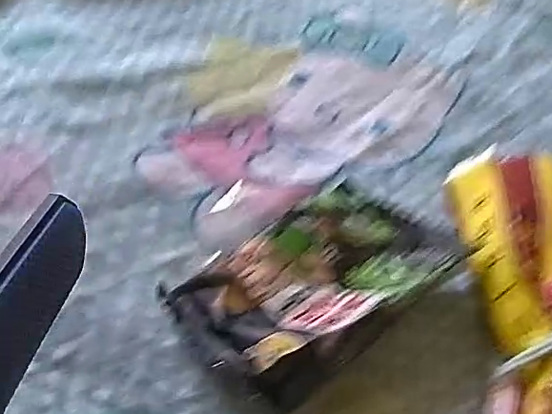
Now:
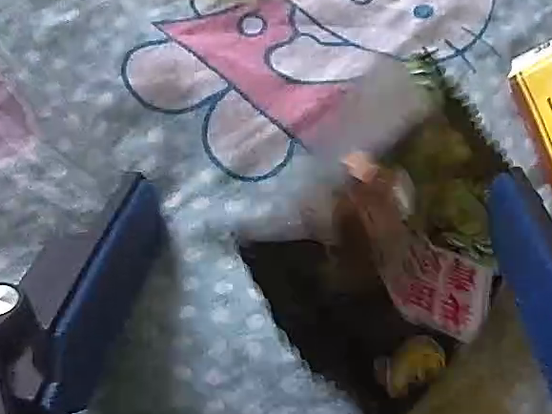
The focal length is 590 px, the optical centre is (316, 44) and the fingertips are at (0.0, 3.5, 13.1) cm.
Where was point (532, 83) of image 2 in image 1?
[462, 186]
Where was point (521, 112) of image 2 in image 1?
[451, 209]
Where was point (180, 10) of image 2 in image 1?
[183, 123]
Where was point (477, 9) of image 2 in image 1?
[428, 124]
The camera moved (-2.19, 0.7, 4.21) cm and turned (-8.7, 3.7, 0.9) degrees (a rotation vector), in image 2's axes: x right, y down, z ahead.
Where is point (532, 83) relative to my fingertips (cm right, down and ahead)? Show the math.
Match in image 1: (462, 186)
Lens distortion: small
Without the rotation = (462, 186) rotated by (8.7, -3.7, -0.9) degrees = (421, 91)
Parallax in x = 421 − 532 = -111 px
Pixels from centre = 421 − 316 = 105 px
Depth = (focal length × move right − pixels from centre × move ahead) ÷ parallax = (590 × (-2.19) − 105 × 4.21) ÷ (-111) = (-1292.1 − 442.05) ÷ (-111) = -1734.15 ÷ (-111) = 15.6 cm
Right of the camera ≈ 6.0 cm
Down from the camera ≈ 1.1 cm
From the fingertips = (right, down, depth) − fingertips = (6.0, 1.1, 15.6) − (0.0, 3.5, 13.1) = (6.0, -2.4, 2.5) cm
Is that point where the fingertips would close? no
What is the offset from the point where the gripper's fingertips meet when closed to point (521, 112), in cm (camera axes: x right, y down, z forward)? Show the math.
Match in image 1: (451, 209)
Lens distortion: small
Without the rotation = (451, 209) rotated by (8.7, -3.7, -0.9) degrees = (410, 112)
Parallax in x = 410 − 521 = -111 px
Pixels from centre = 410 − 316 = 94 px
Depth = (focal length × move right − pixels from centre × move ahead) ÷ parallax = (590 × (-2.19) − 94 × 4.21) ÷ (-111) = (-1292.1 − 395.74) ÷ (-111) = -1687.84 ÷ (-111) = 15.2 cm
Right of the camera ≈ 5.5 cm
Down from the camera ≈ 1.8 cm
From the fingertips = (right, down, depth) − fingertips = (5.5, 1.8, 15.2) − (0.0, 3.5, 13.1) = (5.5, -1.7, 2.1) cm
Is that point where the fingertips would close? no
